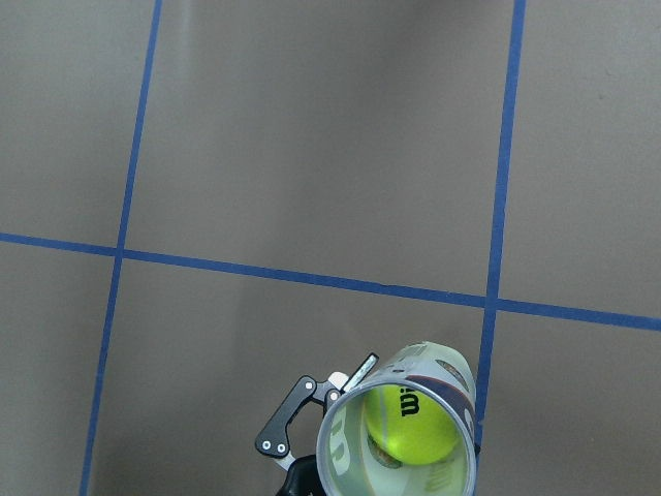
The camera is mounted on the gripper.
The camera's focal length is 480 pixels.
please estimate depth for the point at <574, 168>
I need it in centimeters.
About 41.0 centimeters
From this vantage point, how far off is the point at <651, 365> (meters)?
About 0.381 meters
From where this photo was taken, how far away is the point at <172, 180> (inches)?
About 20.8 inches
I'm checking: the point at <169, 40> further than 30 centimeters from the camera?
Yes
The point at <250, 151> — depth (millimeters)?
About 502 millimeters
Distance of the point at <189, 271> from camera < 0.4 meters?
No
